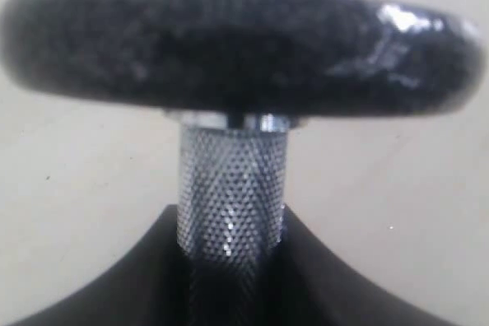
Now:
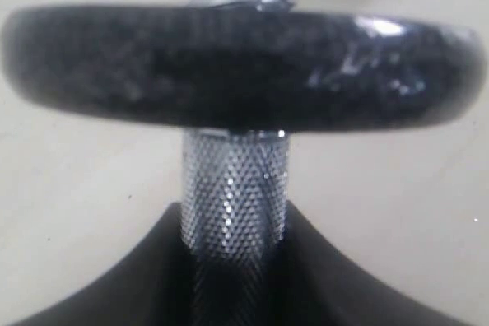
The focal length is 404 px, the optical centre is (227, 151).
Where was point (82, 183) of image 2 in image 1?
[0, 149]
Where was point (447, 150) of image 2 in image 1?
[376, 150]
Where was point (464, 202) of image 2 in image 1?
[387, 200]
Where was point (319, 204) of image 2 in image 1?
hidden
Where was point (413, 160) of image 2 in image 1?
[345, 156]
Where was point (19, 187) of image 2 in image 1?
out of view
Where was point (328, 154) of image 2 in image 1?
hidden
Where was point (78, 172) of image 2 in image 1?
out of view
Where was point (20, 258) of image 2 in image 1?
out of view
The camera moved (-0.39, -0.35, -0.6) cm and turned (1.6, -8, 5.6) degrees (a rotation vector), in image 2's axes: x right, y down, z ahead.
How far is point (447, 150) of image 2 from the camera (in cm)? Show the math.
In image 1: (376, 150)
Lens distortion: small
With the camera's turn undone = (376, 150) rotated by (-1.6, 8, -5.6) degrees = (444, 143)
Disparity in y = 143 - 150 = -7 px, too small to triangulate
Estimated depth ~ 22.0 cm
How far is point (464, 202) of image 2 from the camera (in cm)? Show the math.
In image 1: (387, 200)
Lens distortion: small
With the camera's turn undone = (387, 200) rotated by (-1.6, 8, -5.6) degrees = (462, 195)
Disparity in y = 195 - 202 = -7 px, too small to triangulate
Estimated depth ~ 21.0 cm
